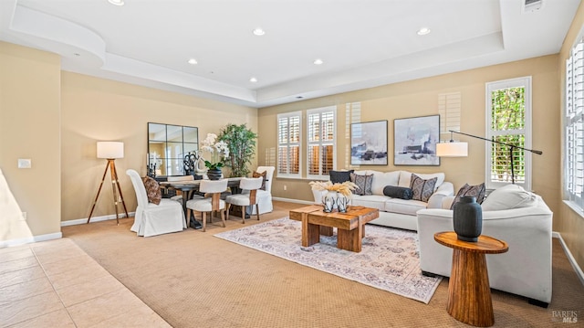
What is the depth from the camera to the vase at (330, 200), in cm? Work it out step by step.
Edge pixels: (329, 191), (329, 212)
Real size parallel to the image plane: about 28.9 cm
Size in pixels = 212 - 191 = 21 px
Focal length: about 280 px
Depth = focal length * real size / size in pixels = 280 * 28.9 / 21 = 385.3 cm
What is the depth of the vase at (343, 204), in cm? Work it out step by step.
Edge pixels: (343, 194), (341, 212)
Real size parallel to the image plane: about 24.7 cm
Size in pixels = sqrt((343 - 341)^2 + (212 - 194)^2) = 18 px
Depth = focal length * real size / size in pixels = 280 * 24.7 / 18 = 384.2 cm
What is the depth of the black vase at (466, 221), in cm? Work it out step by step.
Edge pixels: (467, 196), (467, 241)
Real size parallel to the image plane: about 34.2 cm
Size in pixels = 241 - 196 = 45 px
Depth = focal length * real size / size in pixels = 280 * 34.2 / 45 = 212.8 cm
